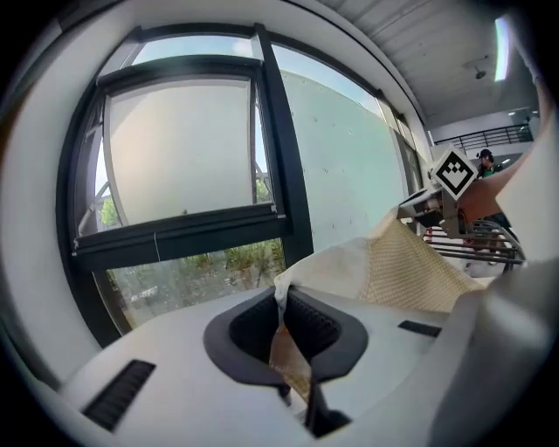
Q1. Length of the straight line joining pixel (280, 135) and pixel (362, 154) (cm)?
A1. 73.9 centimeters

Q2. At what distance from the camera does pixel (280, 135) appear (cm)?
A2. 44.0 centimeters

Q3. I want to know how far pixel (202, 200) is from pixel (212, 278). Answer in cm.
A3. 32.1 centimeters

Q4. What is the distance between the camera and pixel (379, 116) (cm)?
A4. 106.4 centimeters

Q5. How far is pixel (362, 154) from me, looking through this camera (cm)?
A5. 81.9 centimeters

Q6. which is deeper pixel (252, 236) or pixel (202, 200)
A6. Pixel (202, 200)

